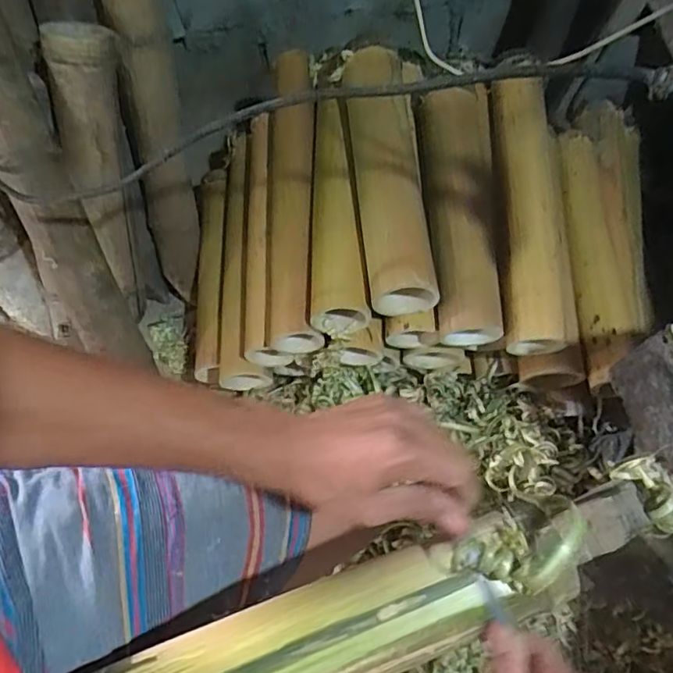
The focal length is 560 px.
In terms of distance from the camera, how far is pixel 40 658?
0.363m

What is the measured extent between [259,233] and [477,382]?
1.167 feet

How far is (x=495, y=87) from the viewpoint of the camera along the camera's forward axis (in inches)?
28.24

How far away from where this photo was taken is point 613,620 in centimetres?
72.5

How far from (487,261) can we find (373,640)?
413mm

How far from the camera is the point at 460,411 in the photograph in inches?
29.16

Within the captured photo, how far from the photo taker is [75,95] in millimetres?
613

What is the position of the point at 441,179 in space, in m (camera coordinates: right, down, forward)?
(0.120, -0.180, 0.639)

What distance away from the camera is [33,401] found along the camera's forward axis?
313 millimetres

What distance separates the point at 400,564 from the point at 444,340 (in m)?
0.349

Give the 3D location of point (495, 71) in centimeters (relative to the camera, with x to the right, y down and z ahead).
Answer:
(20.8, -34.7, 73.1)

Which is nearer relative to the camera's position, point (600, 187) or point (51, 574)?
point (51, 574)

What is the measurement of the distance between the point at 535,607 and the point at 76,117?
0.655m

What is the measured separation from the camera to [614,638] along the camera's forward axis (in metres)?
0.724

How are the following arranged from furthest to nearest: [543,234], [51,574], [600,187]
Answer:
[600,187] → [543,234] → [51,574]

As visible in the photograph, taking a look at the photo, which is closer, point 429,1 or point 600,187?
point 600,187

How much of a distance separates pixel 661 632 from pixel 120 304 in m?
0.848

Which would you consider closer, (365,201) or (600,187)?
(365,201)

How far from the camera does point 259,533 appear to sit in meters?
0.447

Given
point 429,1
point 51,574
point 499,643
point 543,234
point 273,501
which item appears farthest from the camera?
point 429,1

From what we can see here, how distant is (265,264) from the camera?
29.62 inches

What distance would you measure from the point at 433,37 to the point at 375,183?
2.417 ft

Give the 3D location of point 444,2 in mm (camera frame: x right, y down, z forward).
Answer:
(217, -669, 1121)
